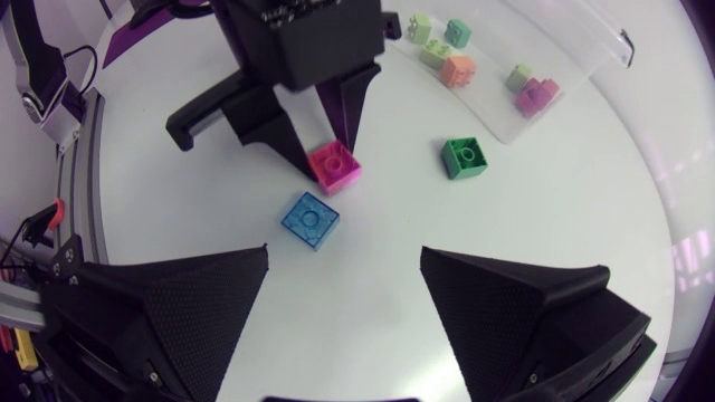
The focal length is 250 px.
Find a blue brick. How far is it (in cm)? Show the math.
Position in the image: (310, 219)
Endpoints: (293, 206), (329, 234)
Span in the image = √((329 - 293)² + (234 - 206)²) = 46 px
True span ≈ 3.4 cm
Distance = focal length × true span / span in the image = 250 × 3.4 / 46 = 18.5 cm
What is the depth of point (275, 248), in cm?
19.0
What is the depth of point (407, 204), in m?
0.207
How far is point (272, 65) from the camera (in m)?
0.085
